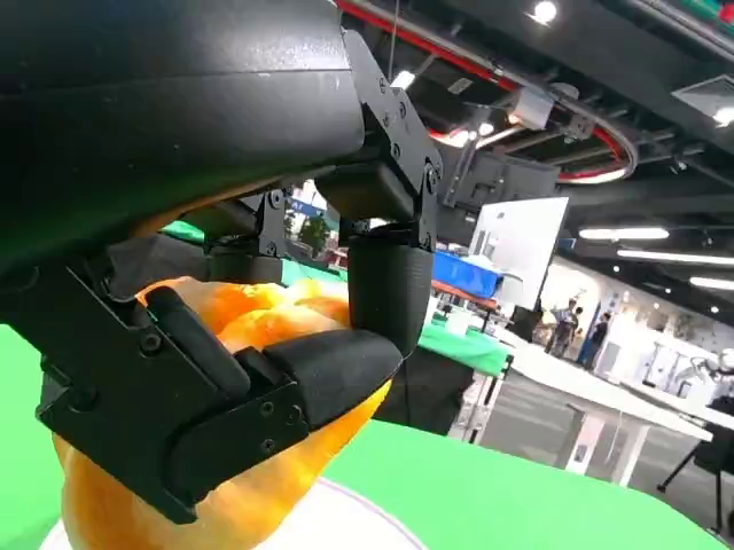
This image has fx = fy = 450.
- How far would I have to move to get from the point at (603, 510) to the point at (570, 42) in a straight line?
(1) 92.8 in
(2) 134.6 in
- (2) 134.6 in
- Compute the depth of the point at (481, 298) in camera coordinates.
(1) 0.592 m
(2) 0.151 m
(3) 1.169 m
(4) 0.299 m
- (3) 1.169 m
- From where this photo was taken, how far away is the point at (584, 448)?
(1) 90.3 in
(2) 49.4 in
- (2) 49.4 in
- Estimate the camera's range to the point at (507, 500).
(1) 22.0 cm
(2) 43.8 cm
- (2) 43.8 cm
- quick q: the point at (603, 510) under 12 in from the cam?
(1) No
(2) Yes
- (1) No
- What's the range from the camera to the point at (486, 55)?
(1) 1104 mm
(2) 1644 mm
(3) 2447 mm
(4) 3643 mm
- (4) 3643 mm
